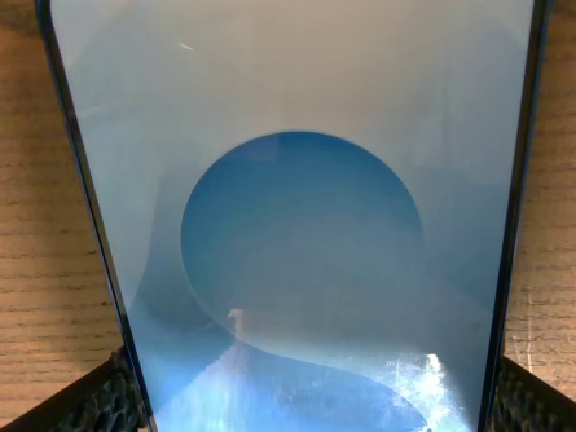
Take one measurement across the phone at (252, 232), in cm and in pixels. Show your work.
True span ≈ 7.9 cm
Opposite edges: (96, 232), (515, 232)
Apparent span = 515 - 96 = 419 px
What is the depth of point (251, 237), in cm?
7.8
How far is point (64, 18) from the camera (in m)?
0.066
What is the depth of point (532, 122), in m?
0.072
